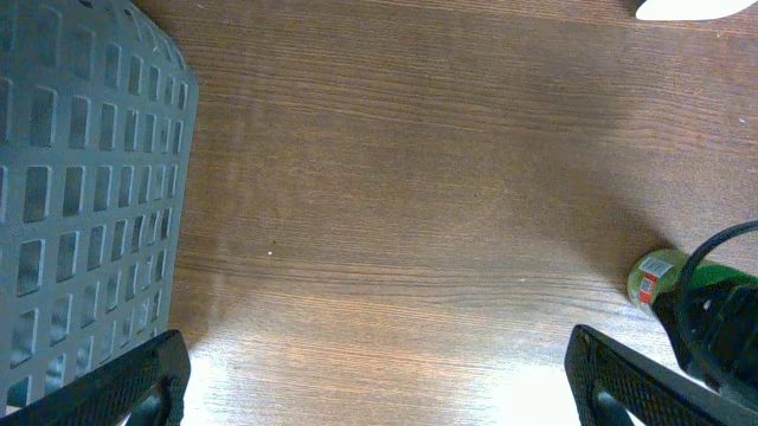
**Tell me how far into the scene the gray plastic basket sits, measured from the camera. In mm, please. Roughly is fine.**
218mm

